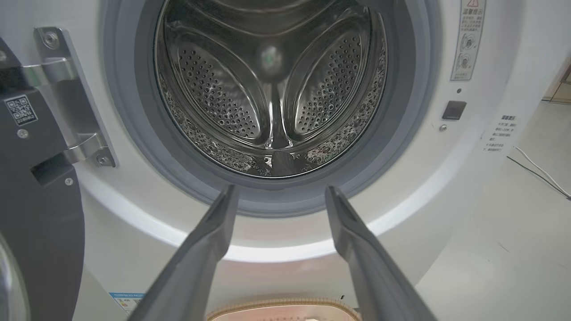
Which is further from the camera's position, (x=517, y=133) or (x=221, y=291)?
(x=221, y=291)

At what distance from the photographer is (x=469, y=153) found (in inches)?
9.93

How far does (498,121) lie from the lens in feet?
0.754

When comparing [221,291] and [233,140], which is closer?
[221,291]

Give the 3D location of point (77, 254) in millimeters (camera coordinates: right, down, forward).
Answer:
(-203, 79, 205)

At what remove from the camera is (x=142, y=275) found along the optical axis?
33.5 cm

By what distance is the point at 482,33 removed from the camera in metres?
0.195

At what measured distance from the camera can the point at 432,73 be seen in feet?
0.692

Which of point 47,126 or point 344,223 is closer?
point 344,223

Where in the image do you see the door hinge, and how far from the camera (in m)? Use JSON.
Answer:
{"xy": [75, 89], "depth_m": 0.194}

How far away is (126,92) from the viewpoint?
20.4cm

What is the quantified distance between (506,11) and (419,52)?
8.1 cm

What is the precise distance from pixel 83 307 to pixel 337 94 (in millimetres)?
752

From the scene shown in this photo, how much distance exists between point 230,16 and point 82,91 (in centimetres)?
37.2

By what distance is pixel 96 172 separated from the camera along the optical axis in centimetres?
24.6

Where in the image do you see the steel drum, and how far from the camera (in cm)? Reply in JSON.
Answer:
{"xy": [272, 89], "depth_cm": 55.1}

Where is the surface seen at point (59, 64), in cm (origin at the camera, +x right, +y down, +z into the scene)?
(-19.4, -9.4, 17.7)

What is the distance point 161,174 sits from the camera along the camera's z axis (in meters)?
0.257

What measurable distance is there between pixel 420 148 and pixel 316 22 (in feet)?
1.169
